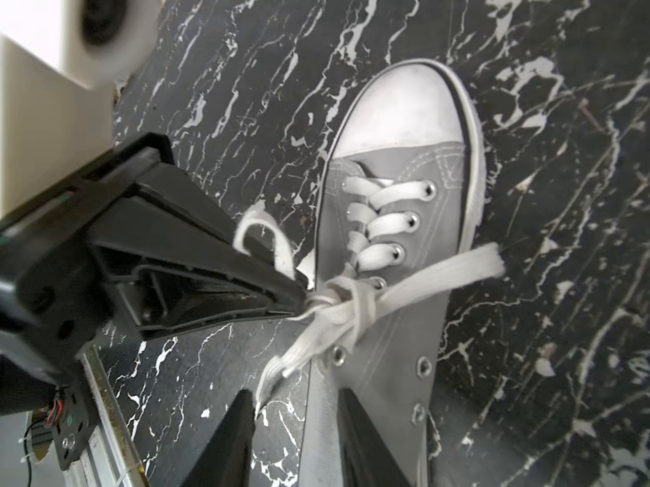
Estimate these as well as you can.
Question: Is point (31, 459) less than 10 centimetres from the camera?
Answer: No.

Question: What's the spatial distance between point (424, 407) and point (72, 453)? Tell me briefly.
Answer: approx 37.0 centimetres

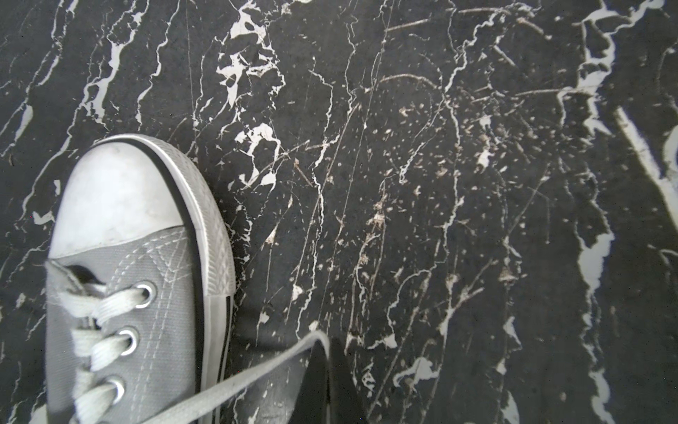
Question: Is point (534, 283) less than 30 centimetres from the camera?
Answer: Yes.

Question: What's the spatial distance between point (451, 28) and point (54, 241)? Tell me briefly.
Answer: approx 24.9 centimetres

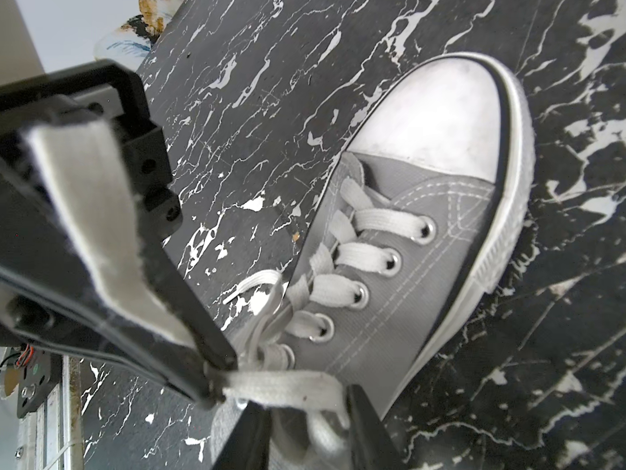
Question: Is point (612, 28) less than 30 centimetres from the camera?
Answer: Yes.

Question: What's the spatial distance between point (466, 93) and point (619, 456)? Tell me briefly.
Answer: approx 12.5 centimetres

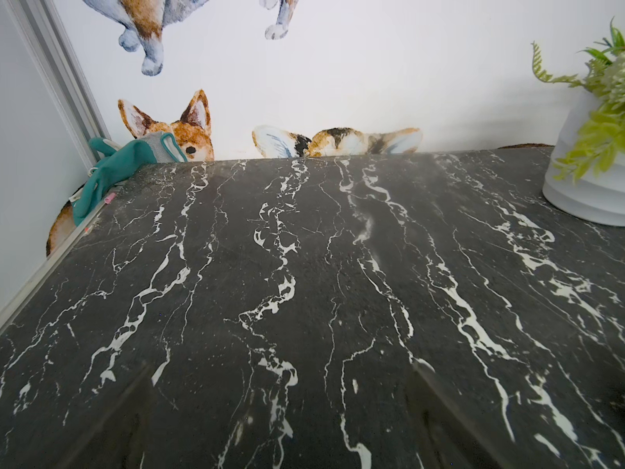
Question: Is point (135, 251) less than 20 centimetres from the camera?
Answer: No.

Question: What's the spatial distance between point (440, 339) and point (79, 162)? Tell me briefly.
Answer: approx 50.1 centimetres

